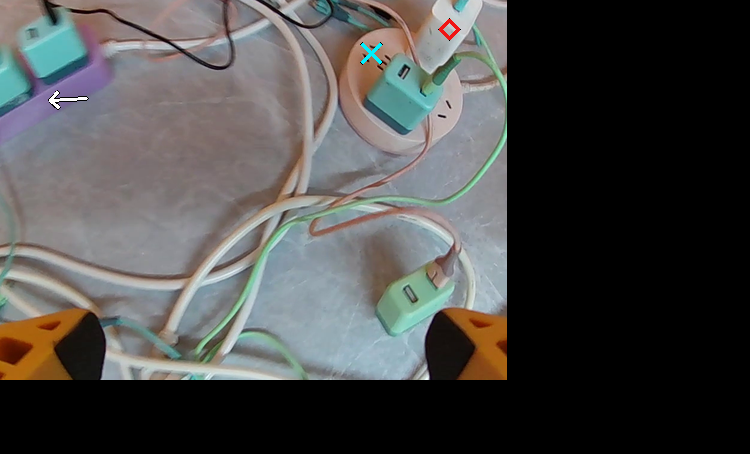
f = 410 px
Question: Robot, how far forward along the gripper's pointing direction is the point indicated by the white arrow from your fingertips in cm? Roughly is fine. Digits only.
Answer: 20

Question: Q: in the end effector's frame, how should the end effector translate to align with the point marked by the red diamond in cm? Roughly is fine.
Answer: 15 right, then 3 up

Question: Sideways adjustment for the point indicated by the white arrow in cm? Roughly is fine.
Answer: 14 left

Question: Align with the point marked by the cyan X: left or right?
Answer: right

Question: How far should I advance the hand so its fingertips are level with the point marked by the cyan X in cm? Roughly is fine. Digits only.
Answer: 23

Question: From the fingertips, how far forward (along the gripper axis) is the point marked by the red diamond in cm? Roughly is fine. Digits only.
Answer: 19

